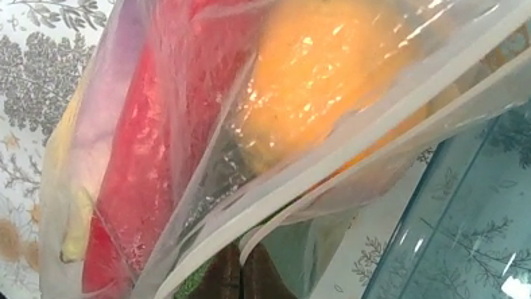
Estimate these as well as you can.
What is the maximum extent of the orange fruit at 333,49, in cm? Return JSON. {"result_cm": 5.9}
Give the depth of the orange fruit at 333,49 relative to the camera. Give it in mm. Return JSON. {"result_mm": 152}
